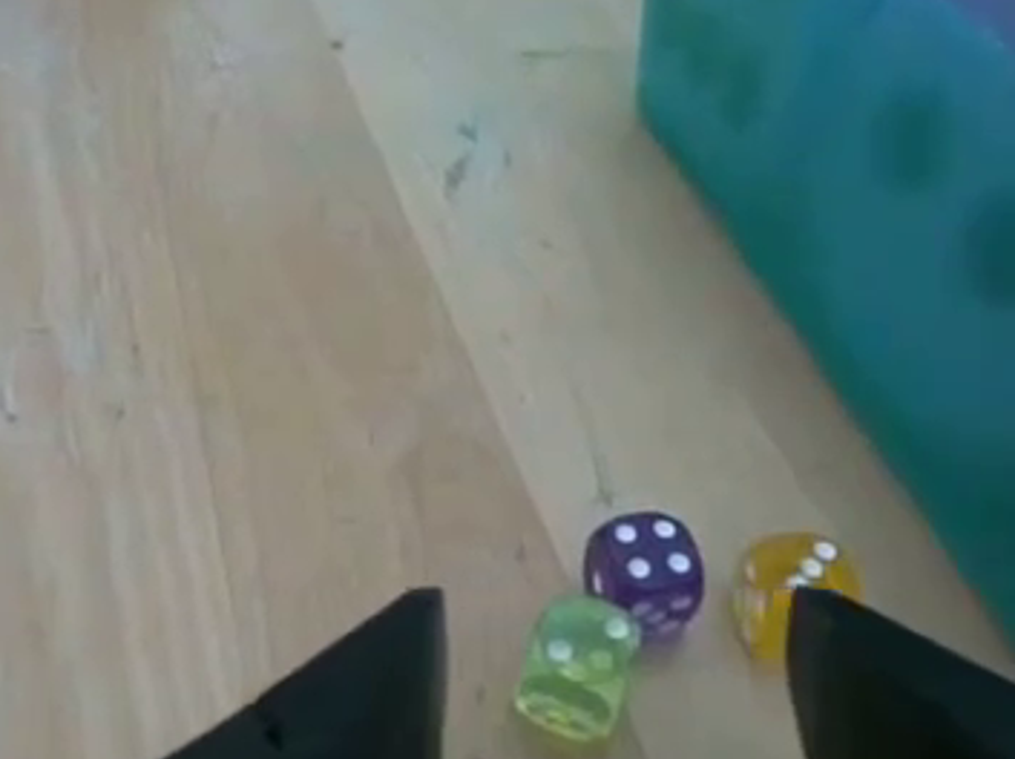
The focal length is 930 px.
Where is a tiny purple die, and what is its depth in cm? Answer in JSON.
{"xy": [645, 573], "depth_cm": 12.8}
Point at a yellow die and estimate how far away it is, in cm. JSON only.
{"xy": [792, 562], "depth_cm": 13.4}
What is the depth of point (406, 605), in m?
0.100
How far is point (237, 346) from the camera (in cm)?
16.4
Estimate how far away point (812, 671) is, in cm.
9.7
